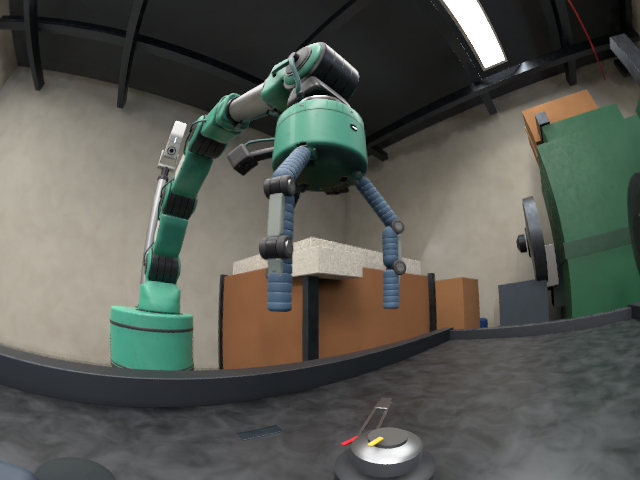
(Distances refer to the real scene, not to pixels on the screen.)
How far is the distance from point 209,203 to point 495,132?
205.64 inches

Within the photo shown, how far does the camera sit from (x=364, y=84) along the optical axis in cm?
367.6

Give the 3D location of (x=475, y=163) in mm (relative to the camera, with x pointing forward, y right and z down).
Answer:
(3767, 2786, -1370)

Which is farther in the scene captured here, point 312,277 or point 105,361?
point 105,361

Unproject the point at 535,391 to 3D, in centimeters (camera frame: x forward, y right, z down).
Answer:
(30.0, 42.6, 29.9)

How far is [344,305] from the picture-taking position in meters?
1.22

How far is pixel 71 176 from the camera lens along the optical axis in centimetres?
237.9

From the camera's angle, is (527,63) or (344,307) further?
(527,63)

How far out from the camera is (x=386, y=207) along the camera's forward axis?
0.25 meters

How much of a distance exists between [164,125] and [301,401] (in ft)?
15.58

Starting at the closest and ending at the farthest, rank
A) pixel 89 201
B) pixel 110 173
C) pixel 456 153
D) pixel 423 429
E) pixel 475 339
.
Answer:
pixel 423 429
pixel 475 339
pixel 89 201
pixel 110 173
pixel 456 153

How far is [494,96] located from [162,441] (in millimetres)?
5617

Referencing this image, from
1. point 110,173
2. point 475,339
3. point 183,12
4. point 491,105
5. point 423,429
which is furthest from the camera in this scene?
point 491,105

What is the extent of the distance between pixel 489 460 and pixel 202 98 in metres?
5.21

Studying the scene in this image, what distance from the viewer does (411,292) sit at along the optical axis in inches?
65.73

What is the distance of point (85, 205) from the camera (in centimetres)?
253.0

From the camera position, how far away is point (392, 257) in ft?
0.78

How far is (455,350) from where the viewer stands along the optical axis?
2.765 ft

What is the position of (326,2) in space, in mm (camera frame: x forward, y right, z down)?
(2201, 83, -3044)

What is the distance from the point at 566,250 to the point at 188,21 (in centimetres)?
513.1

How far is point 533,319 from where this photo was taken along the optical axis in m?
1.92

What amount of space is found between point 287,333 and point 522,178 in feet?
13.77

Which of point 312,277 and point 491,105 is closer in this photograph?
point 312,277
